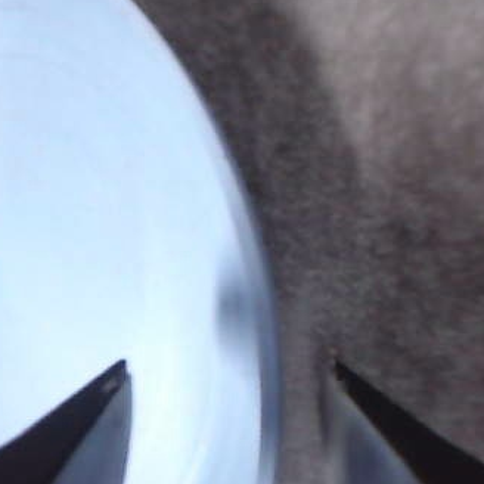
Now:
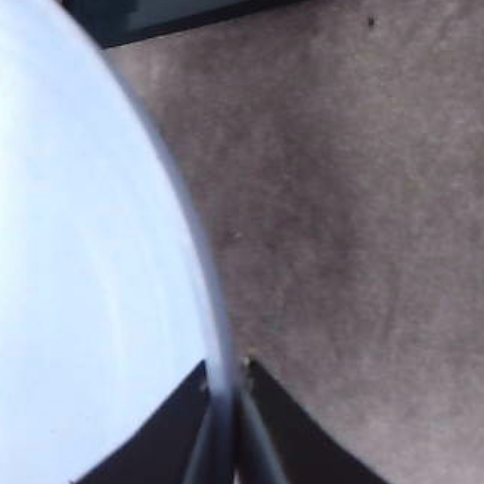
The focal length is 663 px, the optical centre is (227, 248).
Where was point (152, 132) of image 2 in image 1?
moved
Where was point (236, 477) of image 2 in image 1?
on the gripper
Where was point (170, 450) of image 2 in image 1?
on the gripper
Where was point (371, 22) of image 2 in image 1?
out of view
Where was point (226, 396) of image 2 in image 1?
on the gripper
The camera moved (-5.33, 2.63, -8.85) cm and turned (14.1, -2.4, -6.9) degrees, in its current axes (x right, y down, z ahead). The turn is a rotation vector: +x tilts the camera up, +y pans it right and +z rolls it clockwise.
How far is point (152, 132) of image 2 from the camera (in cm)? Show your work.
Same point in image 1: it moved, so can't triangulate
Estimated depth ≈ 11.5 cm
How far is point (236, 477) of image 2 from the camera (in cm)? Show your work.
Same point in image 1: it moves with the camera, so can't triangulate
Estimated depth ≈ 11.9 cm
